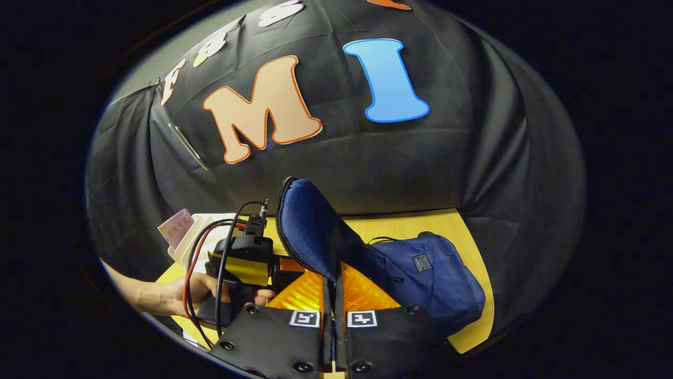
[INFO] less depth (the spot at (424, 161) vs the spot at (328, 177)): the spot at (424, 161)
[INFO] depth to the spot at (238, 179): 57.0 centimeters
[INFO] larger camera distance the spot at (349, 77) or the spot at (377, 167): the spot at (377, 167)
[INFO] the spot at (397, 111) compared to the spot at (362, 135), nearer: the spot at (397, 111)
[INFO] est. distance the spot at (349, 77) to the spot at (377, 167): 27.5 centimeters
